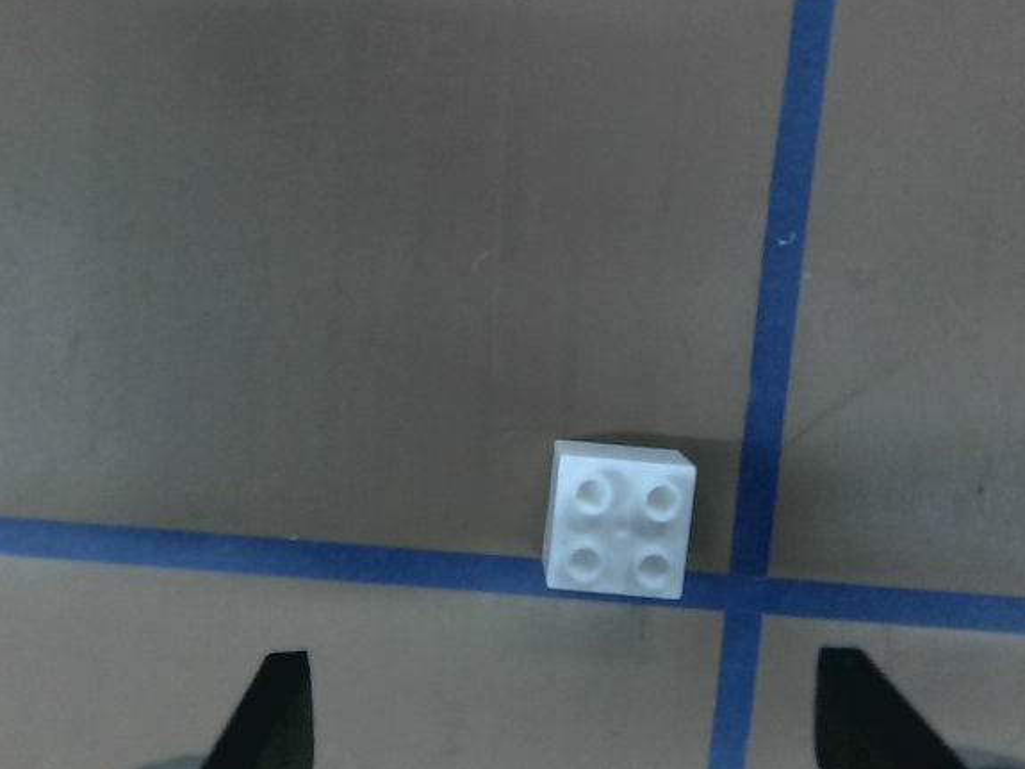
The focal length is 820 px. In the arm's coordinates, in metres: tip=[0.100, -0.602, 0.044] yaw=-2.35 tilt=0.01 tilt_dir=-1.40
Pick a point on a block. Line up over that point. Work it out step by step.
Block: at (619, 512)
Going straight down, the gripper lands at: (555, 594)
Offset right in the image ≈ 0.016 m
Offset up in the image ≈ 0.020 m
Image right, in the arm's axes = (cos(yaw), sin(yaw)) = (cos(-2.35), sin(-2.35)) = (-0.703, -0.711)
Image up, in the arm's axes = (-sin(yaw), cos(yaw)) = (0.711, -0.703)
Move = offset right × image right + offset up × image up = 0.016 × (-0.703, -0.711) + 0.020 × (0.711, -0.703) = (0.003, -0.025) m
Goal = tip + move = (0.100, -0.602) + (0.003, -0.025) = (0.103, -0.627) m
Distance to move = √(0.003² + (-0.025)²) = 0.025 m
Already lined up (within 0.02 m)? 0.025 ≥ 0.02, so no
